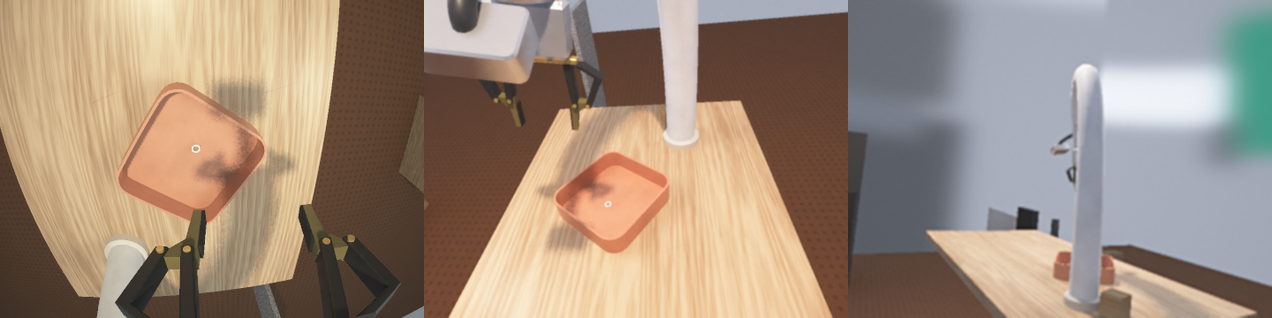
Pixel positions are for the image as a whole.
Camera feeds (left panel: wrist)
**I'm wondering how far pixel (x=246, y=231) is from the tray at (x=182, y=169). (Unit: m)**
Best guess: 0.195 m.

**Tell me how far into the scene pixel (x=390, y=31) sits, measured from the camera. (Unit: m)**
Around 1.213 m.

**Straight-line distance, the nut at (x=195, y=150) to pixel (x=188, y=164)? (Unit: m)**
roughly 0.030 m

**The nut at (x=195, y=150) is how far from the camera? (Unit: m)**
0.413 m or so.

**As seen in the photo, which lies farther from the camera: pixel (x=246, y=231) or the tray at (x=182, y=169)?**
Pixel (x=246, y=231) is further away.

